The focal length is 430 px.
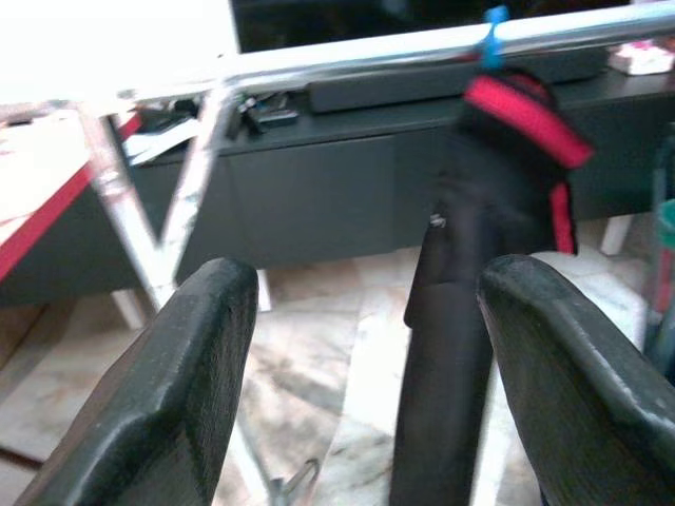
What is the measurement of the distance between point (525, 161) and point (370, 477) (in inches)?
31.41

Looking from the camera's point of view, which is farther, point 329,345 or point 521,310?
point 329,345

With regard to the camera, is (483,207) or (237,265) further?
(483,207)

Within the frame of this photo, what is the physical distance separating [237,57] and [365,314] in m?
1.052

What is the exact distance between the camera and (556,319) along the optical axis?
69 millimetres

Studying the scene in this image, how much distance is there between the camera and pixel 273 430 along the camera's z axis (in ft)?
3.237

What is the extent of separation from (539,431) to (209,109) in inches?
11.27

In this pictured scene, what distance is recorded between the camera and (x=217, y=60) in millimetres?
272

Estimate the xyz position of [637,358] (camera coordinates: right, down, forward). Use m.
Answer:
(0.043, 0.016, 0.061)

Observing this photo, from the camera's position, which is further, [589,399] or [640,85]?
[640,85]

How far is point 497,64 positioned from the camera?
0.898 ft

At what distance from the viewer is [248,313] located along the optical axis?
0.308 ft

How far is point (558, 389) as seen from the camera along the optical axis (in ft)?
0.220

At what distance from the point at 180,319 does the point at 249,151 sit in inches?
35.43

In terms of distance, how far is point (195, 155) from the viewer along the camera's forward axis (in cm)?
32.2

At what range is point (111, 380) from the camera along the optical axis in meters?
0.060

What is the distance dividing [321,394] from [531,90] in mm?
926

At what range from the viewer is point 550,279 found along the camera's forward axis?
8.0 cm

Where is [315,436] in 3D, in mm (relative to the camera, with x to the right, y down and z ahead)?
(-56, 425, 968)

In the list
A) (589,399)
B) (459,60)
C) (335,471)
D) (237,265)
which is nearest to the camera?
(589,399)

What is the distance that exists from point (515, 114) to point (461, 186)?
0.060 metres

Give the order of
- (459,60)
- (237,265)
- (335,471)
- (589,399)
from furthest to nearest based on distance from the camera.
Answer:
(335,471), (459,60), (237,265), (589,399)

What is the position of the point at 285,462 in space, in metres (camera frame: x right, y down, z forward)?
(-0.120, 0.462, 0.924)
